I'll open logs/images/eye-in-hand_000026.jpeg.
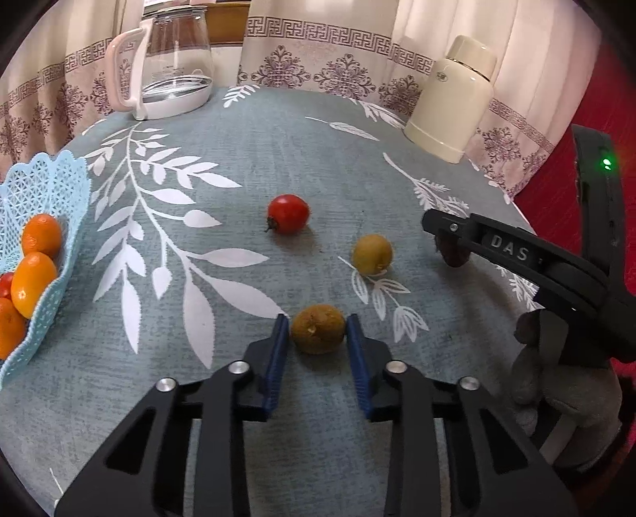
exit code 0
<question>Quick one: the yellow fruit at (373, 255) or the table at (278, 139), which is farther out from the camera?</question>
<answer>table</answer>
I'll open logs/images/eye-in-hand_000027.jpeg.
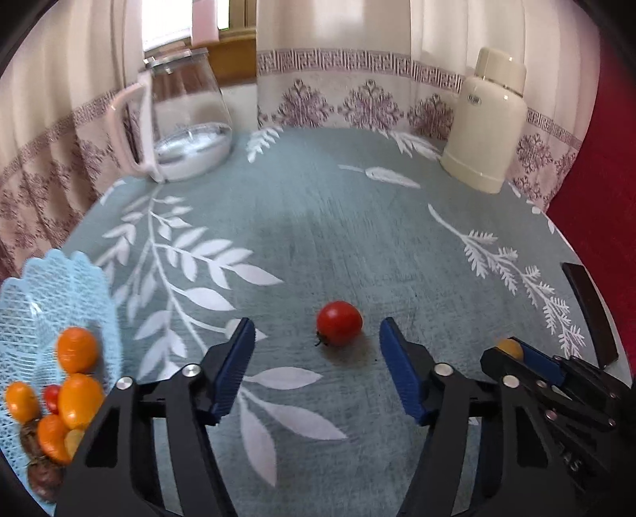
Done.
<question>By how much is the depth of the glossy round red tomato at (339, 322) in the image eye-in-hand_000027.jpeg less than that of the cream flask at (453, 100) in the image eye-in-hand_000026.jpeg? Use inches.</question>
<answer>5.7</answer>
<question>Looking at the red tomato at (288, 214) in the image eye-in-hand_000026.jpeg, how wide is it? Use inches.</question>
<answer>1.1</answer>
